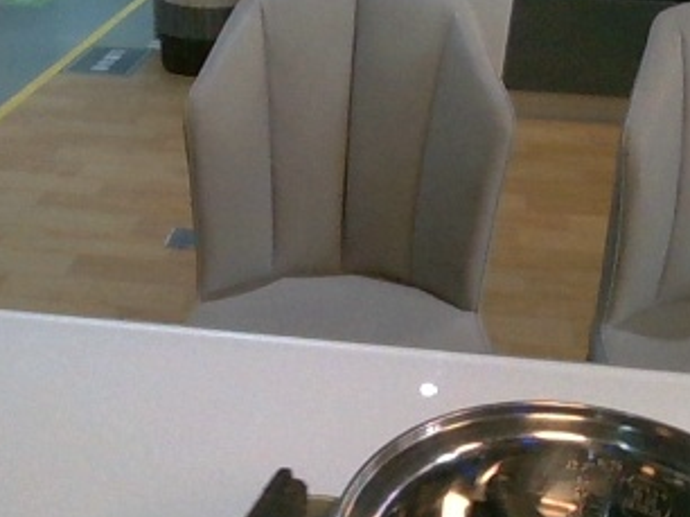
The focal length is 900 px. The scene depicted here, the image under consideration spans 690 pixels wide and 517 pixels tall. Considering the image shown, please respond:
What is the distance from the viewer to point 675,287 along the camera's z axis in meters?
1.44

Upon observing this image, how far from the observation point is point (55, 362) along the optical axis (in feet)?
2.47

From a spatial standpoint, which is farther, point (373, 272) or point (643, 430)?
point (373, 272)

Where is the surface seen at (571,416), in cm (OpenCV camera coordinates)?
(11.7, 8.2, 46.7)

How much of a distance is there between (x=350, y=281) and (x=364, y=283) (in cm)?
2.3

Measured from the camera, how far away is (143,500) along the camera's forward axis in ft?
2.03

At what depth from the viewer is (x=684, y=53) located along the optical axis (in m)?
1.33

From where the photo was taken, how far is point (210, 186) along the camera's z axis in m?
1.36

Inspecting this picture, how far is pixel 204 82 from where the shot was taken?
131.7cm

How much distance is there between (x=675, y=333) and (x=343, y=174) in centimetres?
56.9

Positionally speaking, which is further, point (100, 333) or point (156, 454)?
point (100, 333)

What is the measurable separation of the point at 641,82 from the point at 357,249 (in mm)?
502

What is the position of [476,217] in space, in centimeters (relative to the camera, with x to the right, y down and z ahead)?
(19.4, -5.9, 135.6)

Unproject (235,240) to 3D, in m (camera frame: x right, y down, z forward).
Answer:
(-0.173, -0.027, 1.418)

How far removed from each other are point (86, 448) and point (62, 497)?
5.4 centimetres

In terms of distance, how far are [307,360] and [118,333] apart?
0.572 feet

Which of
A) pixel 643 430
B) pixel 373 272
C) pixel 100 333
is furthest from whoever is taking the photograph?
pixel 373 272

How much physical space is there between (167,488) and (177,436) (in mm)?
58

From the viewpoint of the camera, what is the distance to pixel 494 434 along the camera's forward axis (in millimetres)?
457

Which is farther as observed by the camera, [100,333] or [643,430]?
[100,333]

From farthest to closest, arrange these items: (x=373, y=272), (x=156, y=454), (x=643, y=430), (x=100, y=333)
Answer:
(x=373, y=272), (x=100, y=333), (x=156, y=454), (x=643, y=430)

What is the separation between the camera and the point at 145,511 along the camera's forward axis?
607mm

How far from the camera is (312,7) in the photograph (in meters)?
1.38
